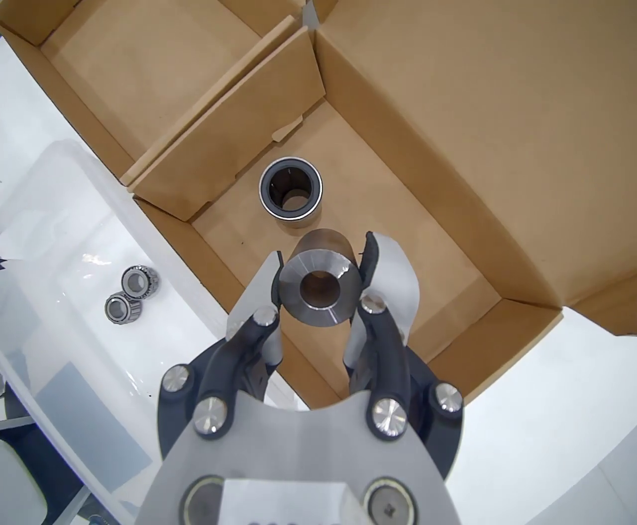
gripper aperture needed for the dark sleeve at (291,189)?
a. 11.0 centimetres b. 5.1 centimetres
b
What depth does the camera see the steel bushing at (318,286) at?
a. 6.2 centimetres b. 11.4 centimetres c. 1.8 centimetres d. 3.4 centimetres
b
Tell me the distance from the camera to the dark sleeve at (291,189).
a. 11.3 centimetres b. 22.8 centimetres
b
